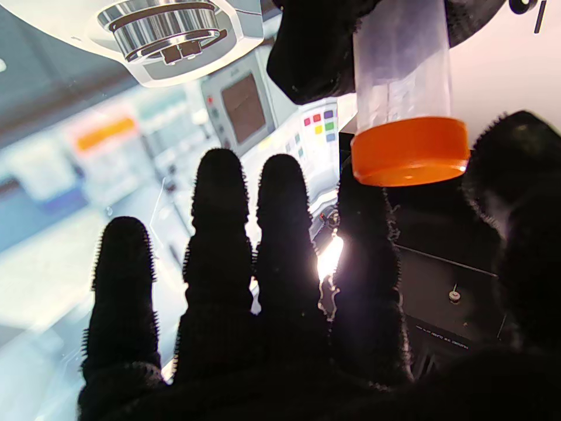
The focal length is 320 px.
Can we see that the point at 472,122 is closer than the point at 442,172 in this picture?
No

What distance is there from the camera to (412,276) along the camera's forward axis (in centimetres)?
309.2

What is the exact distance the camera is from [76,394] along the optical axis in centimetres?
61.2

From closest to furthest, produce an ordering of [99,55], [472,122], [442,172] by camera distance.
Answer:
[442,172] < [99,55] < [472,122]

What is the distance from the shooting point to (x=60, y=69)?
51.6 centimetres

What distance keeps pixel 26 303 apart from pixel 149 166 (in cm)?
32.1

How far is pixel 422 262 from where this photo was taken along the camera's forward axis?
3.14m

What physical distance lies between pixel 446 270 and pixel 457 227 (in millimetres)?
505

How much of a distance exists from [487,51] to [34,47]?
3676mm

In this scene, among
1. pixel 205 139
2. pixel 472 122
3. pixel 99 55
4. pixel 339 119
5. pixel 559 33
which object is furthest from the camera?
pixel 472 122

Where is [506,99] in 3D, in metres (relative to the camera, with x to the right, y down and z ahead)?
(2.235, -1.102, 3.121)

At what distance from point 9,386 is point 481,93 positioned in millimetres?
3974

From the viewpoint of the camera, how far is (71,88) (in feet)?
1.75

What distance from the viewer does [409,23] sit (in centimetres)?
10.4

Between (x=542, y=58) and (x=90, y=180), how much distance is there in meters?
3.68

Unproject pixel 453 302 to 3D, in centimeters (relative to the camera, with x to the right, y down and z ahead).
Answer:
(162.1, 86.2, 296.1)

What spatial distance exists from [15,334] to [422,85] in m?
0.68

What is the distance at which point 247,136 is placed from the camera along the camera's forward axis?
0.96 metres

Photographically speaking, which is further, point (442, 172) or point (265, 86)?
point (265, 86)

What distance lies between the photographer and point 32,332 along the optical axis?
540 millimetres

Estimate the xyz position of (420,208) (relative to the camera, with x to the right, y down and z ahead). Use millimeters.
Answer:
(1508, -22, 3426)

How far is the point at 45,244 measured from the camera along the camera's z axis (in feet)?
1.76
